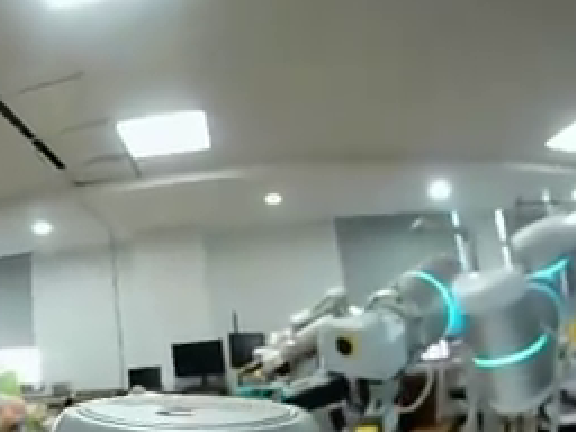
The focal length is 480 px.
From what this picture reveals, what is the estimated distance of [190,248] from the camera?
16.369ft

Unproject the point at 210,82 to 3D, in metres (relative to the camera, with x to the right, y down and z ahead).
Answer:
(-0.433, -0.826, 2.802)

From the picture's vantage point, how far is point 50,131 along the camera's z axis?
2898mm

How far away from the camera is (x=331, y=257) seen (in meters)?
5.24

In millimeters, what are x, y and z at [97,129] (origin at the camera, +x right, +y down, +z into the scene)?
(-1251, -639, 3052)

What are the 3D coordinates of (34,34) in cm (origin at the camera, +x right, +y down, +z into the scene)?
(-114.9, -96.2, 198.8)

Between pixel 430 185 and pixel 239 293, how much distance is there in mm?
2352

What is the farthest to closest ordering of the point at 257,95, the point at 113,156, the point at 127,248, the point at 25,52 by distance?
the point at 127,248 → the point at 113,156 → the point at 257,95 → the point at 25,52

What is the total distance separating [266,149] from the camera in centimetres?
387.8

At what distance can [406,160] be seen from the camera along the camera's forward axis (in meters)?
4.39

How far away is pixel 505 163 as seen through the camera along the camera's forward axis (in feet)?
14.85

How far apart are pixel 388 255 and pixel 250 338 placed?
1793mm

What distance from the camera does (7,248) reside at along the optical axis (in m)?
4.43

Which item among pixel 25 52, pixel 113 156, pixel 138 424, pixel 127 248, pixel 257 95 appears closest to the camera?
pixel 138 424

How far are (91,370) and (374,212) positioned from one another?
3544 millimetres

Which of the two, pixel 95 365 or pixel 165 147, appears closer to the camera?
pixel 165 147

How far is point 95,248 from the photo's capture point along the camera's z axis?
479.2 cm

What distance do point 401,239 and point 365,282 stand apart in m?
0.69

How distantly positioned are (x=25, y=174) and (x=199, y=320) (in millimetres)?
2321

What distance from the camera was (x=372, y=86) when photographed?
309.2 cm

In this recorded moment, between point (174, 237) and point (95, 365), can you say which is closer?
point (95, 365)

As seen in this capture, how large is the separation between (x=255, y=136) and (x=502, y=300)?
3.20 metres

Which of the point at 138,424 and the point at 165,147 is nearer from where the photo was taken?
the point at 138,424
